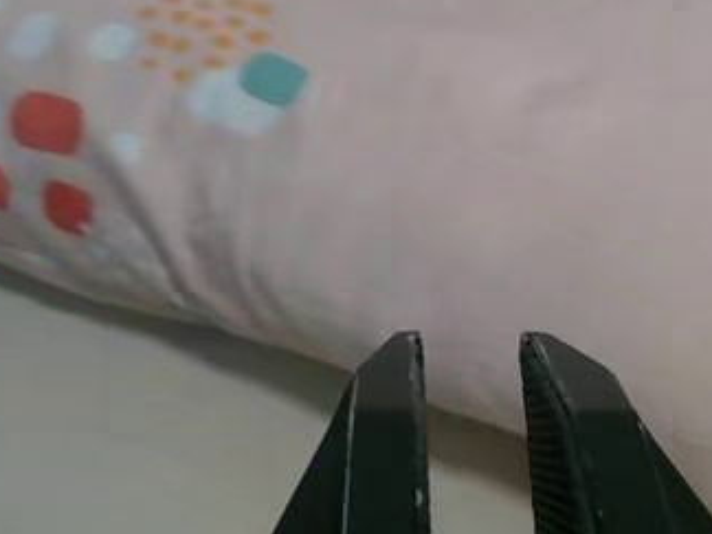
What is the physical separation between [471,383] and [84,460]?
0.591 ft

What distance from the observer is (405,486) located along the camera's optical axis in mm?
78

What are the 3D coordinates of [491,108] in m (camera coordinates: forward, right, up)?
(0.326, 0.050, 0.059)

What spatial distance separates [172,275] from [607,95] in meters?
0.181

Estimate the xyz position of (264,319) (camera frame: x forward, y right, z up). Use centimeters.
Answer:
(34.0, -3.4, -2.0)

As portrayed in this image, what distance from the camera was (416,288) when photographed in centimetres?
31.2

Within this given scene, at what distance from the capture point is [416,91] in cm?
33.2

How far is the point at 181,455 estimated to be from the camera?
0.388 meters

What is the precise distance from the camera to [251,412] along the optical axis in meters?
0.398

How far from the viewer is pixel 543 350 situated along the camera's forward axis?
102 millimetres

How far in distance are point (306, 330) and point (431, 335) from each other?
49 mm

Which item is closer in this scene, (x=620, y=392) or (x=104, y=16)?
(x=620, y=392)

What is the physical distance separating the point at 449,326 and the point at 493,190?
50mm

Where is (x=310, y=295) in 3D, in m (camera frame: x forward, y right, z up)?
(0.325, -0.016, -0.010)

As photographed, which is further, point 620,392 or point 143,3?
point 143,3

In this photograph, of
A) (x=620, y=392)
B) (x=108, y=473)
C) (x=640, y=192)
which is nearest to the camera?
(x=620, y=392)

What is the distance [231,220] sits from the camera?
332mm

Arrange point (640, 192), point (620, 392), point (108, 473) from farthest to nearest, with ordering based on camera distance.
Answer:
1. point (108, 473)
2. point (640, 192)
3. point (620, 392)

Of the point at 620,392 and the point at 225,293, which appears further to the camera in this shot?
the point at 225,293

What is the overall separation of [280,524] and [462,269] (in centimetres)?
23.4

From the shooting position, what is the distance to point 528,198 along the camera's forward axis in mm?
309

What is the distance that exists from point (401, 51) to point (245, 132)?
0.068 meters

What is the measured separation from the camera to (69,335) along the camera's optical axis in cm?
42.6
